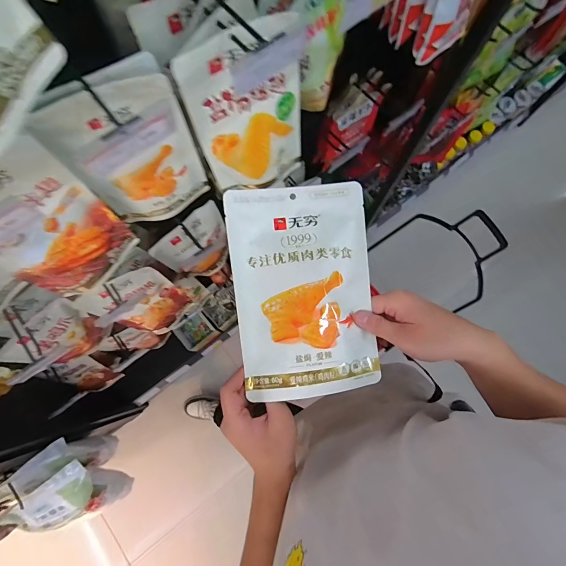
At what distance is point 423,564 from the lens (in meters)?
0.198

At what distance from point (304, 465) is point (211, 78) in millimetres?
500

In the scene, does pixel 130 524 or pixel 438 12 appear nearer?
pixel 438 12

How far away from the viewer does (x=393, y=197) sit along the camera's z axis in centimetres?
143.5

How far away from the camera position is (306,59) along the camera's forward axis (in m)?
0.501

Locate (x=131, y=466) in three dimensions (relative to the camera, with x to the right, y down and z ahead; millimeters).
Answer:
(-722, 876, 1524)

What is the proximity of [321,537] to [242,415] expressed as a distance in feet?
0.459

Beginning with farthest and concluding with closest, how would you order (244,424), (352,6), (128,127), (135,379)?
1. (135,379)
2. (352,6)
3. (244,424)
4. (128,127)

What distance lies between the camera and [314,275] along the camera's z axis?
38.1 centimetres

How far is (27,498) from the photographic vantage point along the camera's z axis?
80.2 cm

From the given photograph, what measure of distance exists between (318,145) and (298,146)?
1.469ft

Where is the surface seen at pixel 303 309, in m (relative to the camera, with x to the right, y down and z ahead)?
(0.024, 0.031, 0.370)

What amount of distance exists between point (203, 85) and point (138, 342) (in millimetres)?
879

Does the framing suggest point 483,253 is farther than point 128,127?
Yes

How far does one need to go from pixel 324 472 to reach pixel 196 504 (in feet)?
5.526

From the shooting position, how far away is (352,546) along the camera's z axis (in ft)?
0.753

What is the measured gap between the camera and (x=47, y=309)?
0.668 m

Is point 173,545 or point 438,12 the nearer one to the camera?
point 438,12

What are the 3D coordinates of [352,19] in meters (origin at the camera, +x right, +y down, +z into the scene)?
(0.090, -0.339, 0.422)

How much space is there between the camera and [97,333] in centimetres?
81.4

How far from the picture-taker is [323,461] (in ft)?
1.208

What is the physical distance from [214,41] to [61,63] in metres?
0.193

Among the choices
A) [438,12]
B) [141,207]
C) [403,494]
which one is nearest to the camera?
[403,494]
